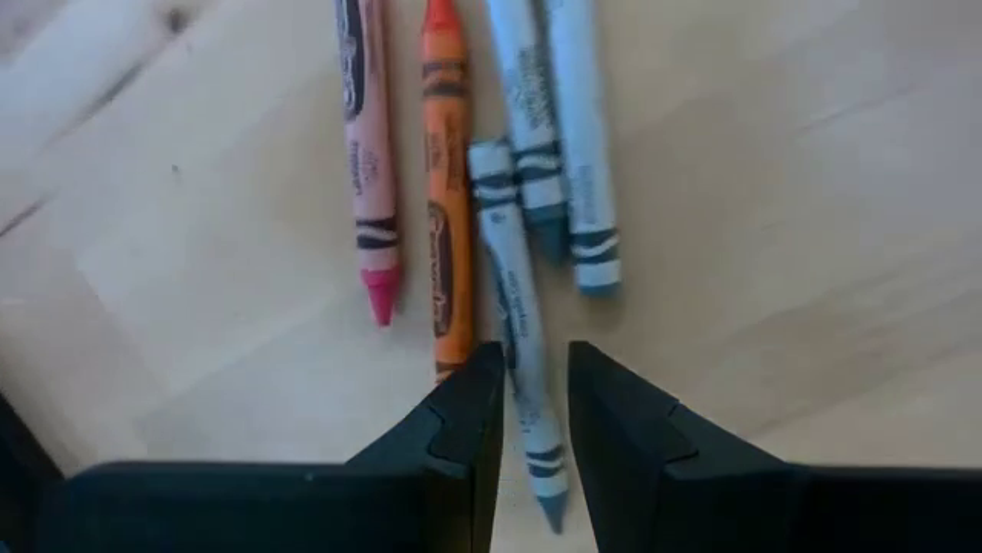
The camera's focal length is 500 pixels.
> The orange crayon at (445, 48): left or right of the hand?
left
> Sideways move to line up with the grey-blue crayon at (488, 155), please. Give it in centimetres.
1.1 cm left
